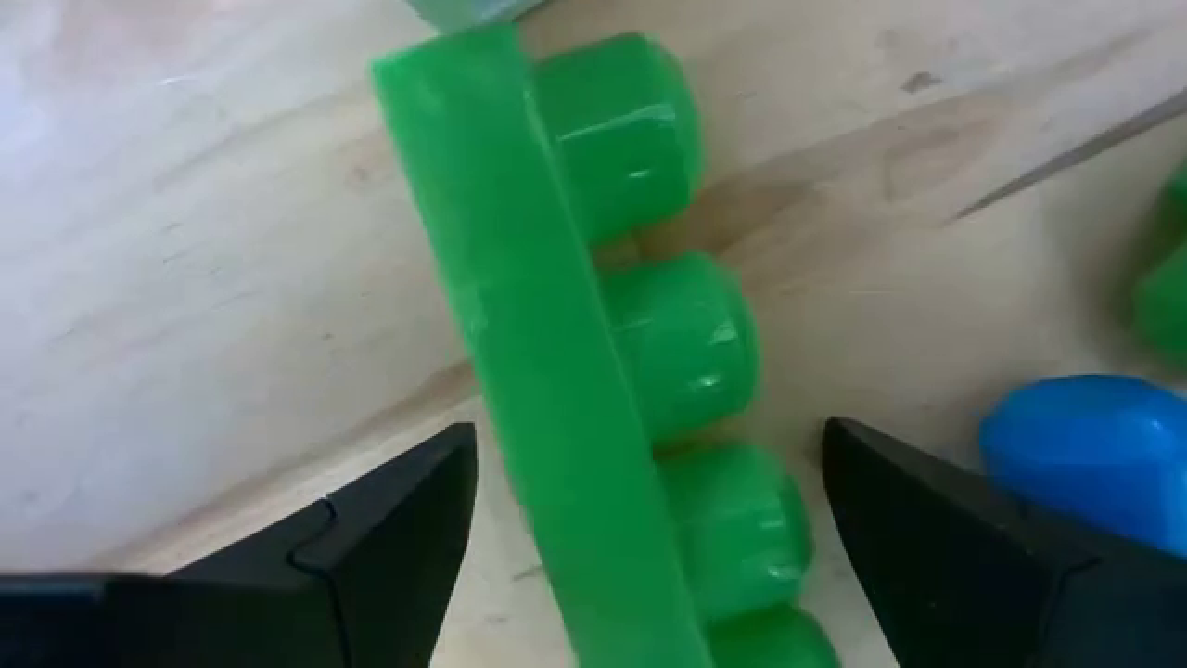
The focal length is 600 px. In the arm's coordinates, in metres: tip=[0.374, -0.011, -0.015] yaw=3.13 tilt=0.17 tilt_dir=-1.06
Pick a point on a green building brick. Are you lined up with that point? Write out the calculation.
Green building brick: at (594, 351)
Where the gripper would land: (654, 444)
Error right in the image ≈ -0.007 m
Error up in the image ≈ 0.025 m
Image right, in the arm's axes = (cos(yaw), sin(yaw)) = (cos(3.13), sin(3.13)) = (-1.000, 0.012)
Image up, in the arm's axes = (-sin(yaw), cos(yaw)) = (-0.012, -1.000)
Move = error right × image right + error up × image up = -0.007 × (-1.000, 0.012) + 0.025 × (-0.012, -1.000) = (0.007, -0.025) m
Goal = tip + move = (0.374, -0.011) + (0.007, -0.025) = (0.381, -0.036) m
Distance to move = √(0.007² + (-0.025)²) = 0.026 m
Lined up (within 0.02 m)? 0.026 ≥ 0.02, so no
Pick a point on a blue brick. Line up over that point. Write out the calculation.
Blue brick: at (1085, 448)
Where the gripper would land: (654, 444)
Error right in the image ≈ 0.059 m
Error up in the image ≈ 0.010 m
Image right, in the arm's axes = (cos(yaw), sin(yaw)) = (cos(3.13), sin(3.13)) = (-1.000, 0.012)
Image up, in the arm's axes = (-sin(yaw), cos(yaw)) = (-0.012, -1.000)
Move = error right × image right + error up × image up = 0.059 × (-1.000, 0.012) + 0.010 × (-0.012, -1.000) = (-0.059, -0.009) m
Goal = tip + move = (0.374, -0.011) + (-0.059, -0.009) = (0.315, -0.020) m
Distance to move = √((-0.059)² + (-0.009)²) = 0.060 m
Lined up already (within 0.02 m)? 0.060 ≥ 0.02, so no
